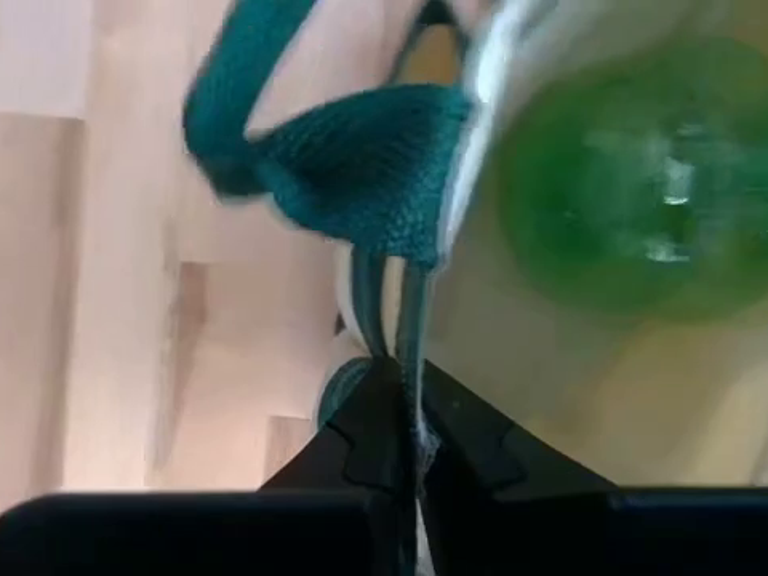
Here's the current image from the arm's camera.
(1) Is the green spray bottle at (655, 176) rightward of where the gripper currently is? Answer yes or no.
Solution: Yes
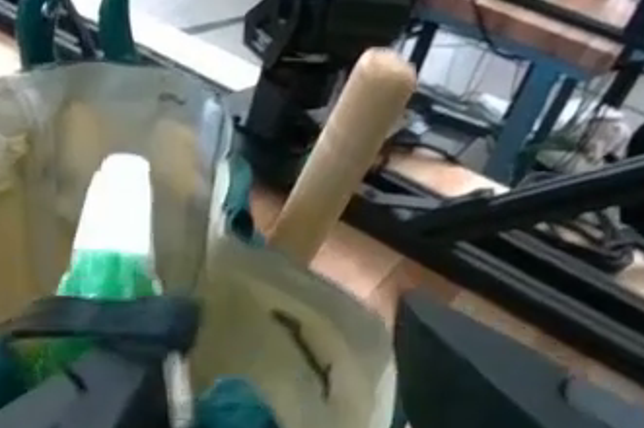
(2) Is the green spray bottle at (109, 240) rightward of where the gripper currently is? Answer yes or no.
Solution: No
